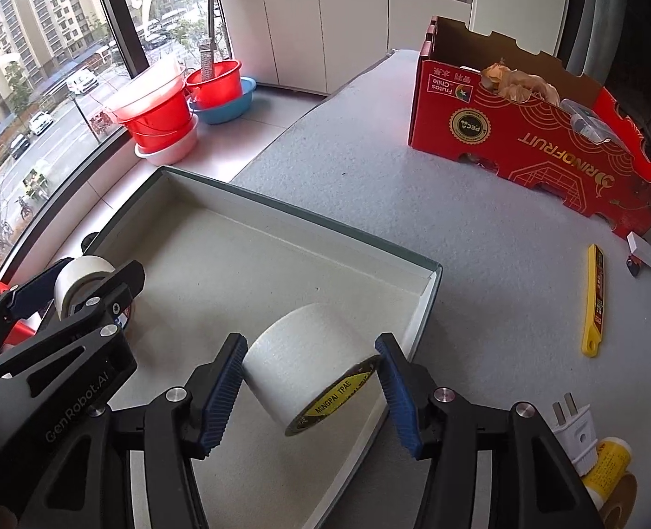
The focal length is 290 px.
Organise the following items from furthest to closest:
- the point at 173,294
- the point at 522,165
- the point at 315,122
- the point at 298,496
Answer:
the point at 315,122
the point at 522,165
the point at 173,294
the point at 298,496

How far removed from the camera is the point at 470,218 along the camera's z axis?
191mm

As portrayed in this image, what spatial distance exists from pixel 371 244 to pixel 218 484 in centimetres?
15.3

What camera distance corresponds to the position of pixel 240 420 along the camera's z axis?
127mm

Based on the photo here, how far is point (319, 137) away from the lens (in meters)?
0.24

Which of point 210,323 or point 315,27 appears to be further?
point 315,27

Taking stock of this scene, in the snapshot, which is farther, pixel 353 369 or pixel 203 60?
pixel 203 60

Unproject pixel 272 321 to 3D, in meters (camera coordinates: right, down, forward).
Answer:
(-0.029, 0.031, 0.154)

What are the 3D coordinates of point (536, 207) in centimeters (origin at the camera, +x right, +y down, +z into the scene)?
(18.3, -4.9, 19.6)

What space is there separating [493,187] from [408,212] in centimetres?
9.0

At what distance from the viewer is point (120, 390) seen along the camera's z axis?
131 mm

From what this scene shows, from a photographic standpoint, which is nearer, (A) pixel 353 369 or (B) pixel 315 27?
(A) pixel 353 369

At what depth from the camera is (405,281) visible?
15.7 centimetres

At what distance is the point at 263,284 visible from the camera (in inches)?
6.53

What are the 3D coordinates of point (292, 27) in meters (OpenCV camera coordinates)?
(-0.124, -1.017, 0.908)

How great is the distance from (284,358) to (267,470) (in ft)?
0.27

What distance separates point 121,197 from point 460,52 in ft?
4.33

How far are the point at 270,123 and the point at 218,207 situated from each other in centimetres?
115.8

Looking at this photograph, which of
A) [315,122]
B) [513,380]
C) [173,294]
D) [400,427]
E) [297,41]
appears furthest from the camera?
[297,41]

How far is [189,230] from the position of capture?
7.47 inches

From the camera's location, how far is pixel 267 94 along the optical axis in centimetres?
131.0

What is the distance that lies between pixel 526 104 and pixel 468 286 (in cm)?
14.2

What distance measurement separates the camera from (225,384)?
0.08 metres
